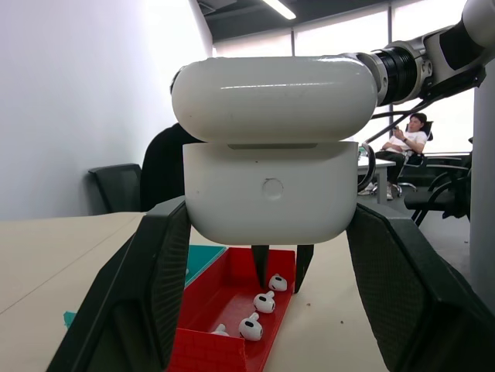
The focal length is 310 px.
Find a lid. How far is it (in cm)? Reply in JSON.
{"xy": [271, 97], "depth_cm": 7.0}
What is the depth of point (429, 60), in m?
0.342
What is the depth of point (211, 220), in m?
0.089
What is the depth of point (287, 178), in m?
0.083
